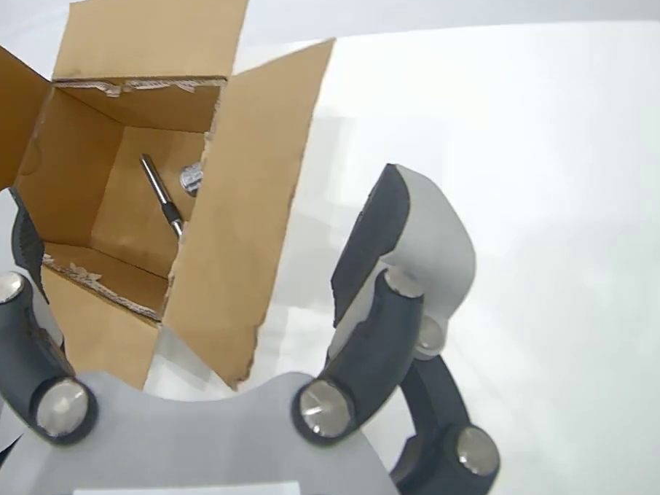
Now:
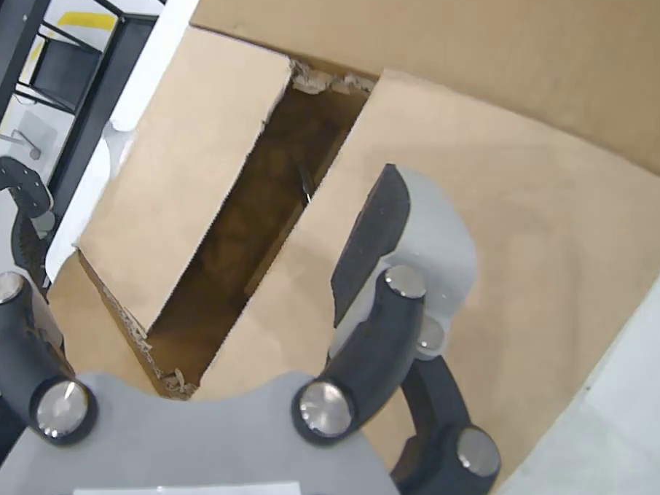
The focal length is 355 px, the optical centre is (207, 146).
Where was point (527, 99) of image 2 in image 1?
[180, 66]
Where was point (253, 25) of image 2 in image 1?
[84, 72]
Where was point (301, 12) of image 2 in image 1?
[104, 59]
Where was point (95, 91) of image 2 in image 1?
out of view
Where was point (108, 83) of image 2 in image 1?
hidden
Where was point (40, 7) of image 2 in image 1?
out of view
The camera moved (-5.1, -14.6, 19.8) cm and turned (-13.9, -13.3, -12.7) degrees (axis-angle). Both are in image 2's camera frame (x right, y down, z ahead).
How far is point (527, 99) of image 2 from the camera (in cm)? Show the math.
In image 1: (180, 66)
Lens distortion: too large to triangulate
Estimated depth ≈ 13.8 cm
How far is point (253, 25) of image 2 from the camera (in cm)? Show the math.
In image 1: (84, 72)
Lens distortion: small
Without the rotation = (84, 72) rotated by (13.9, 13.3, 12.7) degrees = (193, -36)
Shift in y = -36 − 25 = -61 px
Pixels from centre = -36 − 146 = -182 px
Depth = (focal length × move down − pixels from centre × move ahead) / shift = (355 × (-14.6) − (-182) × 19.8) / (-61) = (-5183 − (-3603.6)) / (-61) = -1579.4 / (-61) = 25.9 cm
